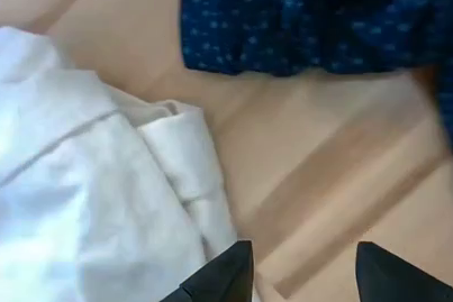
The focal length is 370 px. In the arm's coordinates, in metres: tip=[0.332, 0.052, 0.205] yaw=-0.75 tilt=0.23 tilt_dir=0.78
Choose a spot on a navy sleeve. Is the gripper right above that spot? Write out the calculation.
Navy sleeve: at (277, 33)
Where the gripper would land: (286, 190)
Gap right in the image ≈ -0.008 m
Gap up in the image ≈ 0.124 m
Image right, in the arm's axes = (cos(yaw), sin(yaw)) = (cos(-0.75), sin(-0.75)) = (0.732, -0.682)
Image up, in the arm's axes = (-sin(yaw), cos(yaw)) = (0.682, 0.732)
Move = gap right × image right + gap up × image up = -0.008 × (0.732, -0.682) + 0.124 × (0.682, 0.732) = (0.079, 0.096) m
Goal = tip + move = (0.332, 0.052) + (0.079, 0.096) = (0.411, 0.148) m
Length of the move = √(0.079² + 0.096²) = 0.124 m
Lined up (within 0.02 m)? 0.124 ≥ 0.02, so no
